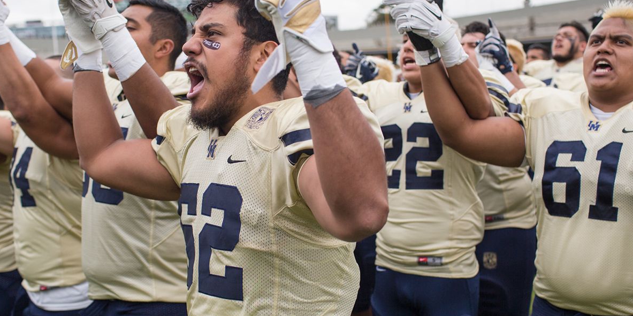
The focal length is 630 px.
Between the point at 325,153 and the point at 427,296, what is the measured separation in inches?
83.8

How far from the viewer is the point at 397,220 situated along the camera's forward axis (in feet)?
11.5

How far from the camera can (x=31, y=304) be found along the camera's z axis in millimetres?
3406

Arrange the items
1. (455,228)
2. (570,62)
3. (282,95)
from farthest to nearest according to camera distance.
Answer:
(570,62) > (455,228) > (282,95)

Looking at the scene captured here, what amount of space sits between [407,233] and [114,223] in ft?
5.10

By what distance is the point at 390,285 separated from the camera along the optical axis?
3509 mm

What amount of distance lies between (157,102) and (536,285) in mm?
1853

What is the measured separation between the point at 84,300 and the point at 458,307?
6.47 ft

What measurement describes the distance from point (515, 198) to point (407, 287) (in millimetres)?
1224

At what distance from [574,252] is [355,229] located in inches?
60.2

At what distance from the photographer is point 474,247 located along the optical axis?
11.8 feet

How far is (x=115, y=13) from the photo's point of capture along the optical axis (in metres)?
2.31

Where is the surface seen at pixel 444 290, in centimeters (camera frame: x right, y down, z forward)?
(68, 70, 334)

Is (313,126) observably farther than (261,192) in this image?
No

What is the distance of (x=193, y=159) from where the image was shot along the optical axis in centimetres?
204

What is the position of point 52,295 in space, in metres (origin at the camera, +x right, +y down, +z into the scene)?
(-1.38, 0.72, 3.29)

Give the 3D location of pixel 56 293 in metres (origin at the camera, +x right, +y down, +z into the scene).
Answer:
(-1.36, 0.71, 3.29)

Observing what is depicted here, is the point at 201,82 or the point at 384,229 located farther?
the point at 384,229

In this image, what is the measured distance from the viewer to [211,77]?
1945mm

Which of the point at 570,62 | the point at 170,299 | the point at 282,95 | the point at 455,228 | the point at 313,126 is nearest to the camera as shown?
the point at 313,126

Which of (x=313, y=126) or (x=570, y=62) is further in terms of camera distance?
(x=570, y=62)

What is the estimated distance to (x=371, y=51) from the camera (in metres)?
23.7

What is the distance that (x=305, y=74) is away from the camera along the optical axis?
146 cm
